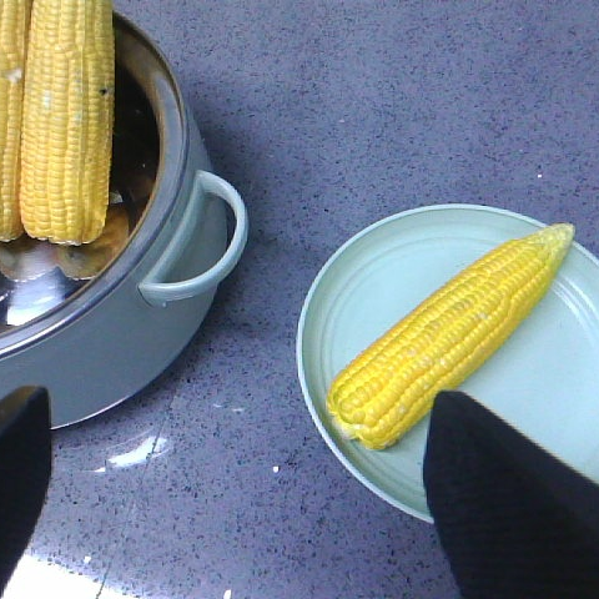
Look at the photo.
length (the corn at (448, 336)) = 18.3 centimetres.
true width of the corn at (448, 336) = 4.5 centimetres.
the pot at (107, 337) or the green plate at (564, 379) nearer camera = The pot.
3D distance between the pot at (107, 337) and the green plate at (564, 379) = 26.2 centimetres.
